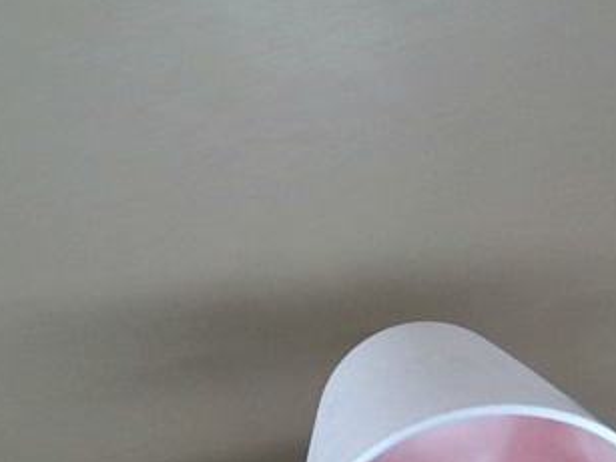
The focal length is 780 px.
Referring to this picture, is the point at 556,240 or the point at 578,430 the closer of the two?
the point at 578,430

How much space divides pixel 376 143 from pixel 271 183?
3.7 centimetres

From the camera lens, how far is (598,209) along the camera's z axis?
0.26 meters

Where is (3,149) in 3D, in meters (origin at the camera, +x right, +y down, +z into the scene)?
(-0.099, -0.026, 0.259)

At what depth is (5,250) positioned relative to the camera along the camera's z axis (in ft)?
0.86

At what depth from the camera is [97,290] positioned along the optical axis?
0.26 m

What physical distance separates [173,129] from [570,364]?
0.512ft

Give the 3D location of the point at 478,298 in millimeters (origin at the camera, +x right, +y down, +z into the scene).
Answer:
(58, 23, 261)

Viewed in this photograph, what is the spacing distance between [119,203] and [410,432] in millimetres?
160

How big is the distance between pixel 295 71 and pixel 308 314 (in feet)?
0.26

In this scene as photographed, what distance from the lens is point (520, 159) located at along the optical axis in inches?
10.09

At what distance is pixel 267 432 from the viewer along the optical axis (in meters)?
0.27

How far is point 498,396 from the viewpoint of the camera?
0.447 ft

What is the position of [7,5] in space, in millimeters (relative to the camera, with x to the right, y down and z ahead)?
(-96, -72, 254)

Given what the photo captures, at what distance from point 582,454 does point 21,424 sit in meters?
0.19

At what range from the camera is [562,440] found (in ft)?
0.61

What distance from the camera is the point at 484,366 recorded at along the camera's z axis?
0.556 feet

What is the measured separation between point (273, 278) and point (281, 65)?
70 mm

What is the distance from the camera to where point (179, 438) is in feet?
0.88

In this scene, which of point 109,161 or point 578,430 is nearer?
point 578,430

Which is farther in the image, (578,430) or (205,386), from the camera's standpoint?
(205,386)
